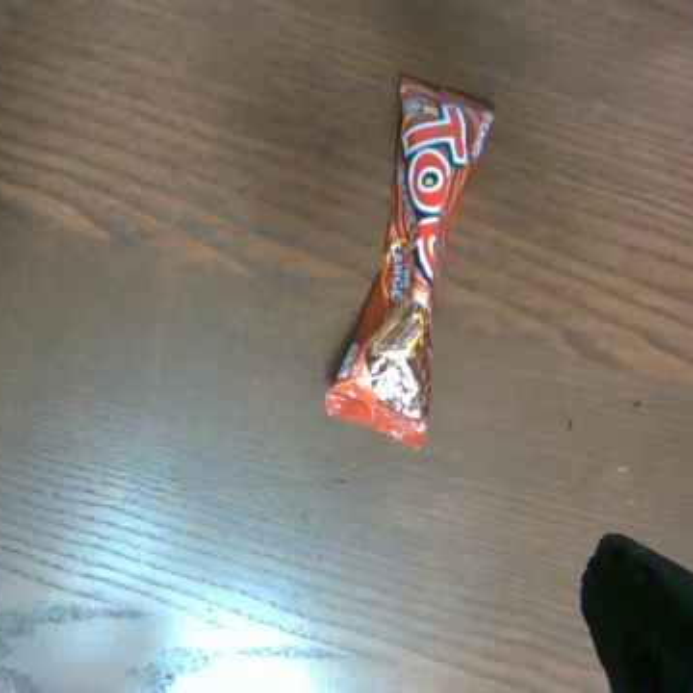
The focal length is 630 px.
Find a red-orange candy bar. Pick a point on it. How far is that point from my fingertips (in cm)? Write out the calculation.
Where the fingertips would meet: pixel (277, 569), depth ~ 9.5 cm
Red-orange candy bar: pixel (380, 391), depth ~ 30.3 cm
Forward = object depth - fingertip depth = 30.3 - 9.5 = 20.8 cm
Right of the fingertips ~ 4.7 cm
Down from the fingertips ~ -1.3 cm
Total distance = sqrt(forward**2 + right**2 + down**2) = sqrt(20.8**2 + 4.7**2 + (-1.3)**2) = 21.4 cm
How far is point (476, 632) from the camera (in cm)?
33.1
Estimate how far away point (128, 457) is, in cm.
32.2
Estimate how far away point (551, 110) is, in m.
0.33
